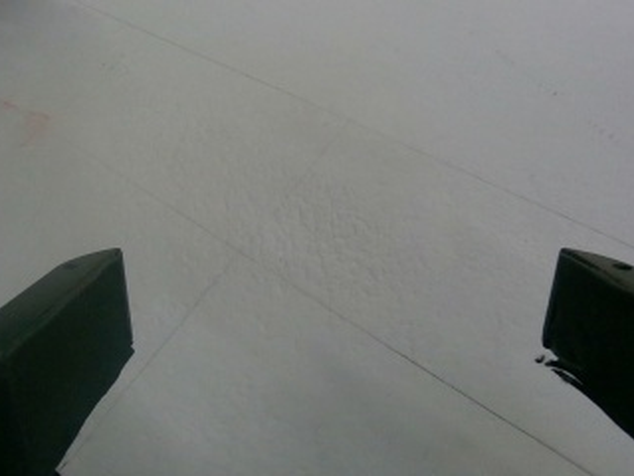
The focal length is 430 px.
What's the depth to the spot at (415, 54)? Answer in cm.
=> 25.3 cm
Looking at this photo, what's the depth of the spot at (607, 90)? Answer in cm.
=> 23.3 cm
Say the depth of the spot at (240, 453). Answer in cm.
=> 15.7 cm
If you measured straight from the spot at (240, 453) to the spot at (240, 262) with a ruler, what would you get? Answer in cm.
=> 7.8 cm
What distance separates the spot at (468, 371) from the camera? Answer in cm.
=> 16.7 cm
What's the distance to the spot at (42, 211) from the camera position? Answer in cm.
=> 21.3 cm
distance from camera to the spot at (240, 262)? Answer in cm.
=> 19.4 cm
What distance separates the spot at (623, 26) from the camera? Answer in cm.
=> 25.5 cm
